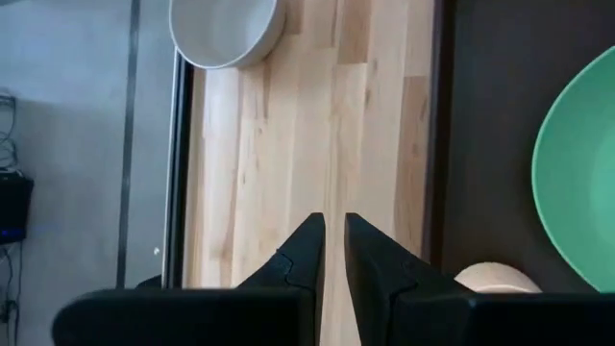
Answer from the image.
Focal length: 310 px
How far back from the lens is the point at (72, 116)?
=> Looks like 2.045 metres.
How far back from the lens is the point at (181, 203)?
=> Looks like 0.485 metres.
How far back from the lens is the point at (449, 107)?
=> Looks like 0.339 metres.
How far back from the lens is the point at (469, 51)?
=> Looks like 0.334 metres.
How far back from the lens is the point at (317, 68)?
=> Looks like 0.406 metres.
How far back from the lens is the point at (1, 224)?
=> Looks like 2.097 metres.
